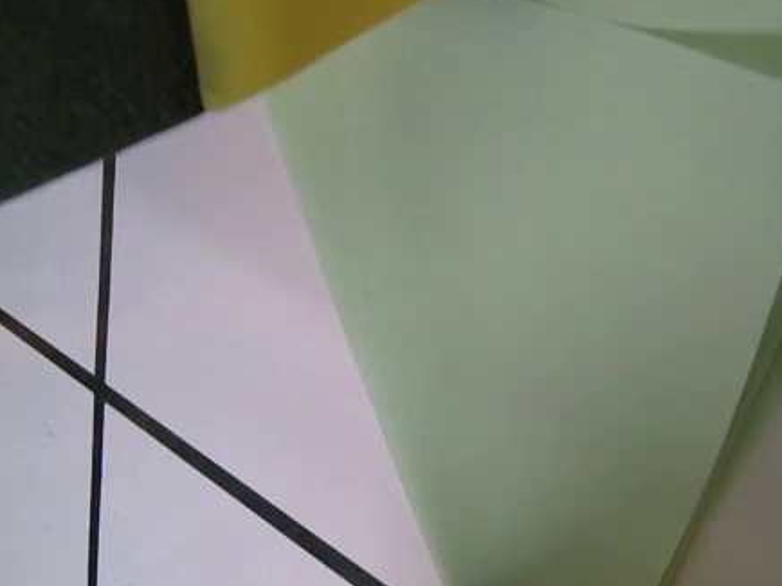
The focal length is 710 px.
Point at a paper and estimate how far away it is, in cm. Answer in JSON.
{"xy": [554, 201], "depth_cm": 7.8}
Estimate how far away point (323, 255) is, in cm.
9.9
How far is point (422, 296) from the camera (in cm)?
9.0
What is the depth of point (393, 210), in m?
0.09
